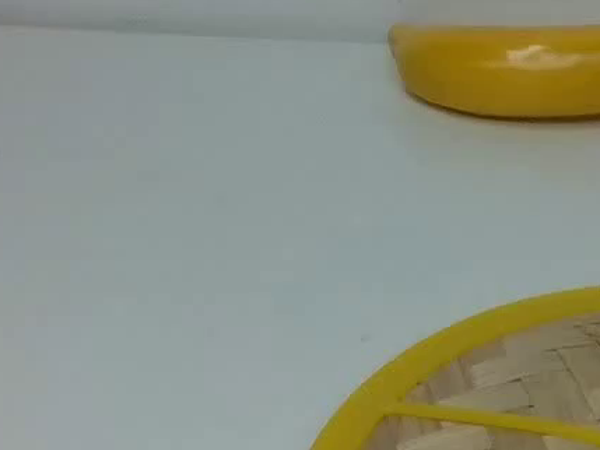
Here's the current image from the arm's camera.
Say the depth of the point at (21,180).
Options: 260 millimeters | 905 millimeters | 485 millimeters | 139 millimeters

485 millimeters

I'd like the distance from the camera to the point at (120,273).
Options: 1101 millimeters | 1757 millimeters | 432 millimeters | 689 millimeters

432 millimeters

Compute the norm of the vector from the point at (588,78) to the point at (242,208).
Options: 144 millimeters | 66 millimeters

144 millimeters

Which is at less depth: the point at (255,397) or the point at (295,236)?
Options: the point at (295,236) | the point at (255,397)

the point at (255,397)

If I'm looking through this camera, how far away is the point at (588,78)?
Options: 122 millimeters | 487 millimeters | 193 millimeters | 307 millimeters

487 millimeters

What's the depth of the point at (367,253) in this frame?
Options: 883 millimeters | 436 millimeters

436 millimeters

